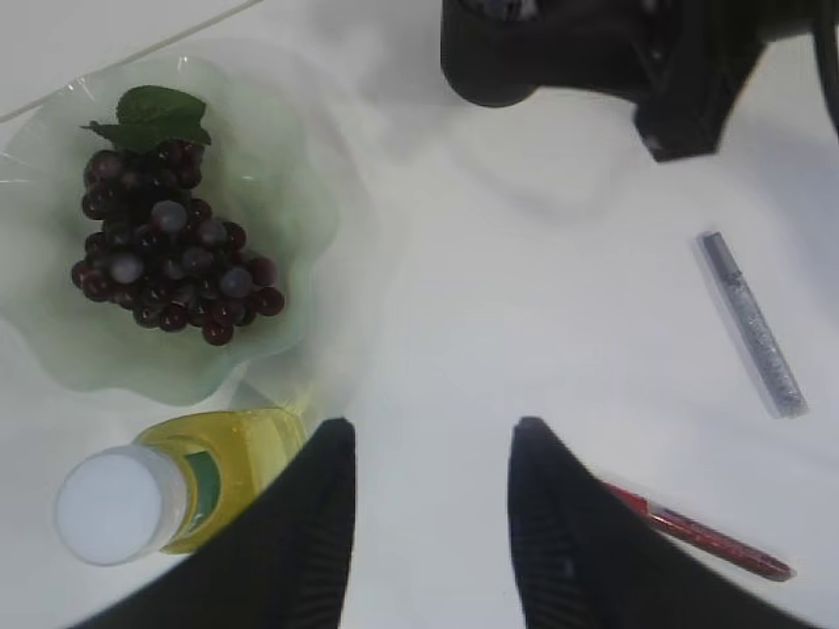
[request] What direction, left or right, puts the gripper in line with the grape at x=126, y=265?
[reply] Should be left.
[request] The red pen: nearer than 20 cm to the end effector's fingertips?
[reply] no
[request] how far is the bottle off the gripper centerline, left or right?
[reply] Estimate: 9.3 cm to the left.
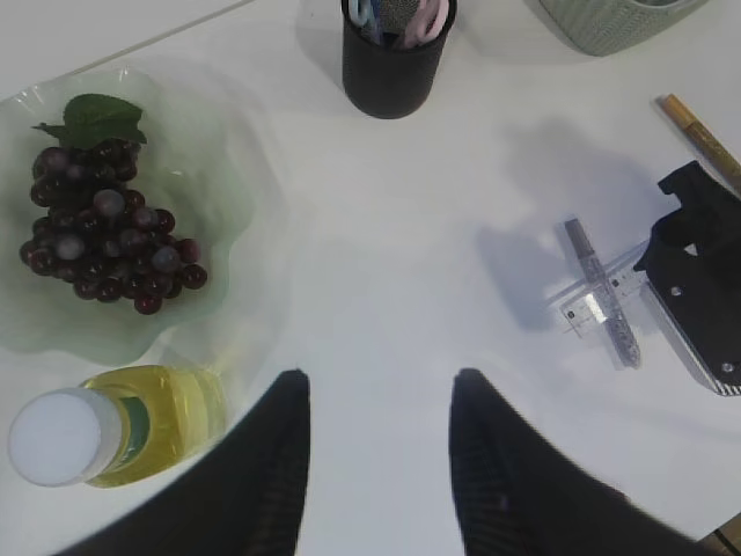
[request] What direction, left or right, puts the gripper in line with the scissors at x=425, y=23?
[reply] Should be right.
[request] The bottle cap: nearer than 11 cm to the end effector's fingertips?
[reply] no
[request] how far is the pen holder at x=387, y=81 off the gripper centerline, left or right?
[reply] Estimate: 0.8 cm to the right.
